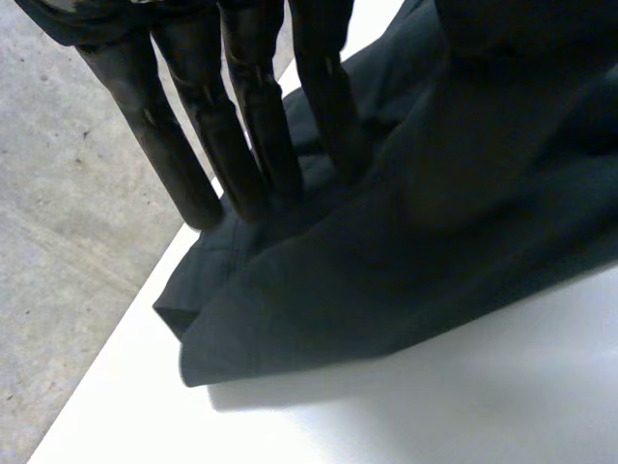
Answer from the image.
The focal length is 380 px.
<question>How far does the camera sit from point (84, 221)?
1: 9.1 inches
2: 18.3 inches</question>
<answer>2</answer>
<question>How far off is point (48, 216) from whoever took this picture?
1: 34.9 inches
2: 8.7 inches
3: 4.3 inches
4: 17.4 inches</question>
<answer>4</answer>
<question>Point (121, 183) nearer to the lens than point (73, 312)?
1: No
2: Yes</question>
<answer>1</answer>
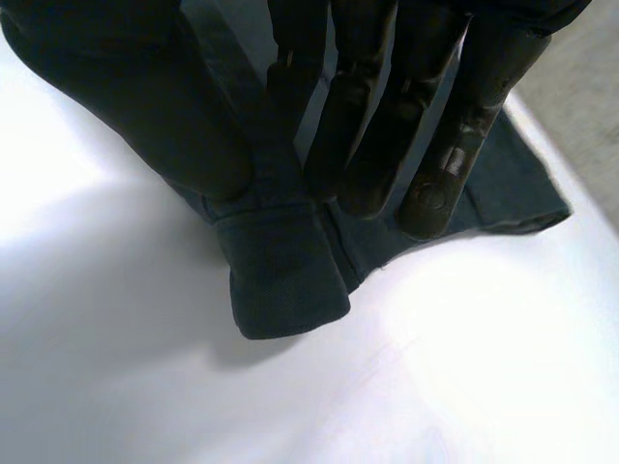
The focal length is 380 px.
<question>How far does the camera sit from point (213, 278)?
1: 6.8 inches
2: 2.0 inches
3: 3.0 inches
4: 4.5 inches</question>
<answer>1</answer>
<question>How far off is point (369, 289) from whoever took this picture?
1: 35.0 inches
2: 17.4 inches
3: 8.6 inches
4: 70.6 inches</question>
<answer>3</answer>
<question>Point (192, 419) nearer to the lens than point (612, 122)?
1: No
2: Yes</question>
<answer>2</answer>
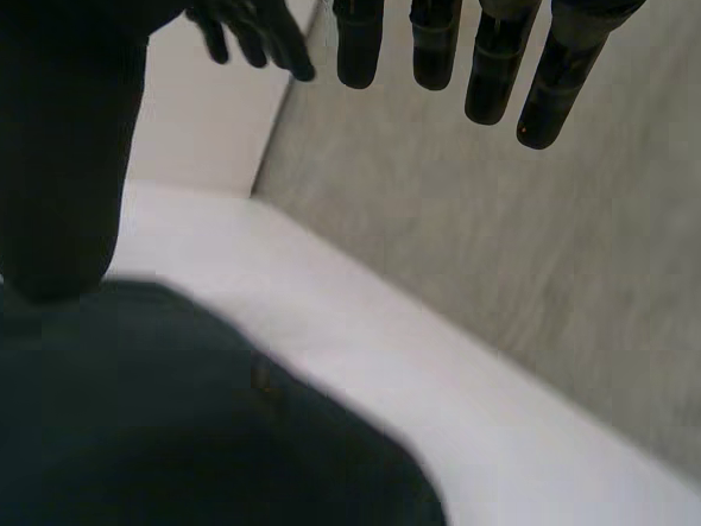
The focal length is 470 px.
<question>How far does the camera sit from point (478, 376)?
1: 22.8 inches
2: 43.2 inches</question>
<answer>1</answer>
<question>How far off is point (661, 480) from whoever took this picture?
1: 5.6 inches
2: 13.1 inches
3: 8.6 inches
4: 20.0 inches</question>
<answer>4</answer>
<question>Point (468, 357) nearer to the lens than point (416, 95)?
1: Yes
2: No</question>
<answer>1</answer>
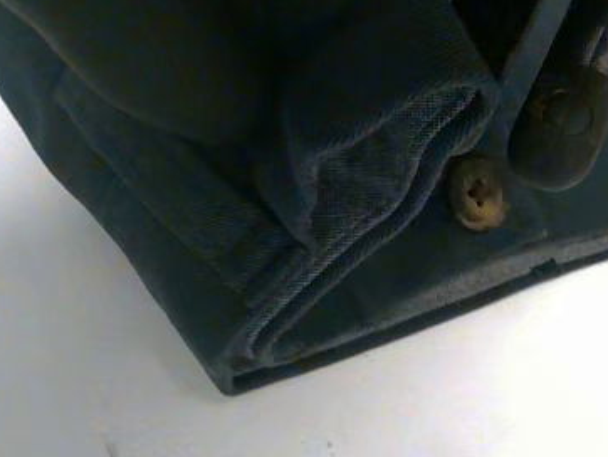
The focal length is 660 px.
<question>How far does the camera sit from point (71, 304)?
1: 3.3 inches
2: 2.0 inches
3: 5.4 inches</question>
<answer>3</answer>
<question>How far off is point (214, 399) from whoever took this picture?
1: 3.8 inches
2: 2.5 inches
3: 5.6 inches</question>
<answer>3</answer>
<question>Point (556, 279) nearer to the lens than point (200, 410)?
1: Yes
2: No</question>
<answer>2</answer>
